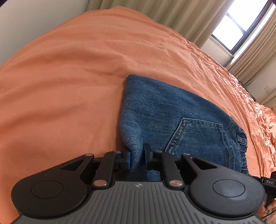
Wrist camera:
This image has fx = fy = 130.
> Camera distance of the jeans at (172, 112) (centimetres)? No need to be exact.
~18 centimetres
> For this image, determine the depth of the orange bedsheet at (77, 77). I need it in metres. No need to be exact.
~0.17 metres
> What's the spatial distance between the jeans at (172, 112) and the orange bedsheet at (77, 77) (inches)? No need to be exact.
~6 inches
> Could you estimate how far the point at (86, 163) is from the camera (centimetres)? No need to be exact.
~8 centimetres
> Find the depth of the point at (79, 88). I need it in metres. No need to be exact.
~0.16 metres
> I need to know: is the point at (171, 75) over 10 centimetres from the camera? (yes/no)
yes
